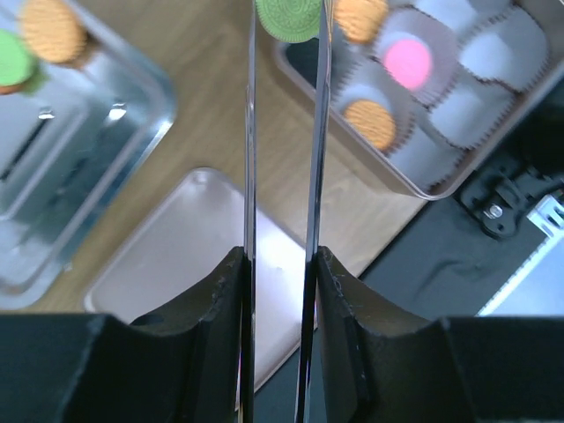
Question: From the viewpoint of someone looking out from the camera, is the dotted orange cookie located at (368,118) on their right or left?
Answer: right

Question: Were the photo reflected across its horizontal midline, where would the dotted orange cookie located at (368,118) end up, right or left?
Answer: right

